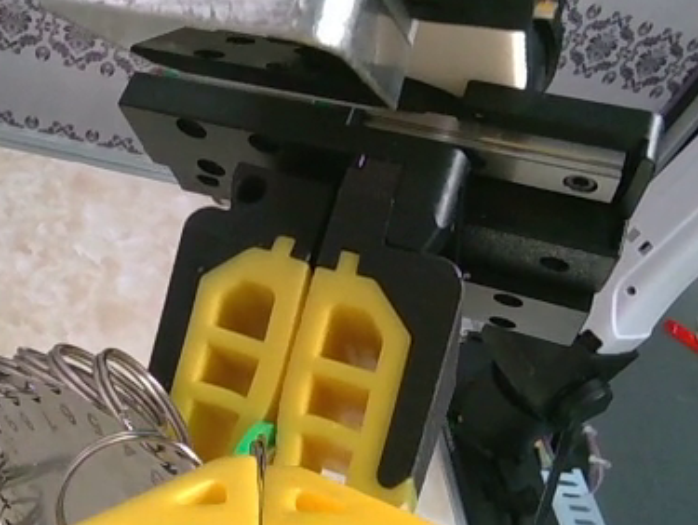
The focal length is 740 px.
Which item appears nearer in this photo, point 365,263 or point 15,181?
point 365,263

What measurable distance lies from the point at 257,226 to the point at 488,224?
48 mm

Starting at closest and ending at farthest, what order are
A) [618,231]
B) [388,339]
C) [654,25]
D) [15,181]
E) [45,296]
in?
[388,339] → [618,231] → [45,296] → [15,181] → [654,25]

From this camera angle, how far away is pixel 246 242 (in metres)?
0.13

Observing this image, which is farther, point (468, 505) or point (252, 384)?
point (468, 505)

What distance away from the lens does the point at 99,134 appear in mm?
709

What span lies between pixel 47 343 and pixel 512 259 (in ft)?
1.34

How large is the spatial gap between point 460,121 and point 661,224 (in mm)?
351

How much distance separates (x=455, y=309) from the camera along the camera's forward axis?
0.12m

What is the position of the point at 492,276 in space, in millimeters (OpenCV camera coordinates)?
(31, 3, 168)

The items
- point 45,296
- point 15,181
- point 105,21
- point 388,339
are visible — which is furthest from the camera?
point 15,181

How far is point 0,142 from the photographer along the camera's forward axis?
0.61m

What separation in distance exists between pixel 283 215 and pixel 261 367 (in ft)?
0.09

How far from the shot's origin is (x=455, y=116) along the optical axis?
13.9cm

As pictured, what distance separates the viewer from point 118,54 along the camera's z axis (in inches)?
25.68

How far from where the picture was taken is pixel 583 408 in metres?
0.48

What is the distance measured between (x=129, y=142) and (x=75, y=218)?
171 mm

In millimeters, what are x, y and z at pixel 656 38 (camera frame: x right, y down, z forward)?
(295, -218, 738)

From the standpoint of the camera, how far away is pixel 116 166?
655 millimetres

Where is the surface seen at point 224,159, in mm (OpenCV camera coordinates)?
(-26, -22, 152)

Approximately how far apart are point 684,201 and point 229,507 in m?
0.42

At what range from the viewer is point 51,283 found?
51.9 centimetres

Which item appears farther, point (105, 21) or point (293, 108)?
point (293, 108)
